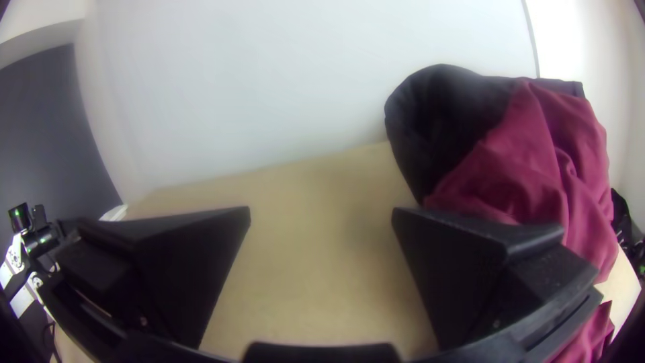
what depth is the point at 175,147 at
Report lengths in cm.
85.9

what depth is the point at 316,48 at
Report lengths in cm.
60.6

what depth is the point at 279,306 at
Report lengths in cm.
21.2

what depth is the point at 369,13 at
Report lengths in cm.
53.8

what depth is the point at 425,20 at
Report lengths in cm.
51.3

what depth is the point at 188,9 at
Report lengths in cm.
60.4

